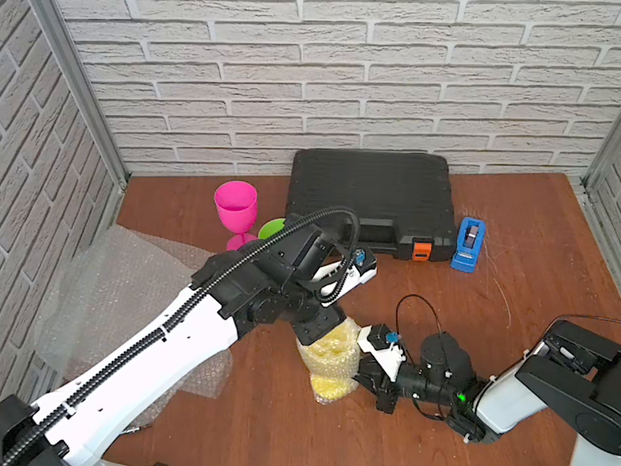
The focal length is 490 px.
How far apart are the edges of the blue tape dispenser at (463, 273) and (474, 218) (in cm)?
12.4
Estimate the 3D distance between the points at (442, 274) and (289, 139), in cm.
47.7
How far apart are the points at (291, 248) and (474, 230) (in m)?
0.610
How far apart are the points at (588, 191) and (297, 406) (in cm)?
90.9
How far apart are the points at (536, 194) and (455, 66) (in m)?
0.399
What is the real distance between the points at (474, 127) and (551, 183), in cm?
25.9
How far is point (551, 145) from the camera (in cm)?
119.7
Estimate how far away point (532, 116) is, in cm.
113.2
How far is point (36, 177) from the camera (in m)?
0.915
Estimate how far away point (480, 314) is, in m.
0.998
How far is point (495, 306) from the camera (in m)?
1.006
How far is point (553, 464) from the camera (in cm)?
82.7
